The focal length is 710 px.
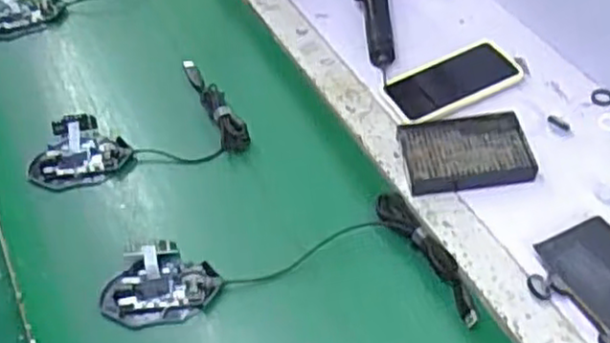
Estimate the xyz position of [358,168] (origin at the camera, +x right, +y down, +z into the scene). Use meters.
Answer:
(0.059, -0.004, 0.779)

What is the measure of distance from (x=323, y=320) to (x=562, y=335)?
0.221m

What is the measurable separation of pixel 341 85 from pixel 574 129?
277mm

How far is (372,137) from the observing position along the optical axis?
0.816 m

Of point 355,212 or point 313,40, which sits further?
point 313,40

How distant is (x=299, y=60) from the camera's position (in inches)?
36.07

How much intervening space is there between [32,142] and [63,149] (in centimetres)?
4.8

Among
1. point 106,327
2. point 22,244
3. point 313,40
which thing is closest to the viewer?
point 106,327

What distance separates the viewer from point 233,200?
767mm

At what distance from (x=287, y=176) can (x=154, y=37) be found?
325 mm

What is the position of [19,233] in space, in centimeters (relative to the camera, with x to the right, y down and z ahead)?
(-30.8, 6.7, 76.4)

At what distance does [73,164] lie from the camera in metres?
0.806

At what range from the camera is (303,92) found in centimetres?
88.0

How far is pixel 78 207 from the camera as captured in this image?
2.558 feet

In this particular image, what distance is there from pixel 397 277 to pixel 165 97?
39.3 cm

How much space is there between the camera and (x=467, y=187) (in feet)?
2.469

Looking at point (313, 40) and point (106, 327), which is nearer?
point (106, 327)

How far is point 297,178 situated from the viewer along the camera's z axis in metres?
0.779

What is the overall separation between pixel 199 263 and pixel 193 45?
36.7cm

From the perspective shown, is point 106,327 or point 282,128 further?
point 282,128

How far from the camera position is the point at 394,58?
87.8 centimetres

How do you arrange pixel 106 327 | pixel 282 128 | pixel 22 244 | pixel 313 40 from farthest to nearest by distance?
pixel 313 40 > pixel 282 128 > pixel 22 244 > pixel 106 327

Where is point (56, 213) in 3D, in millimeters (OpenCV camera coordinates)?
(-273, 46, 779)
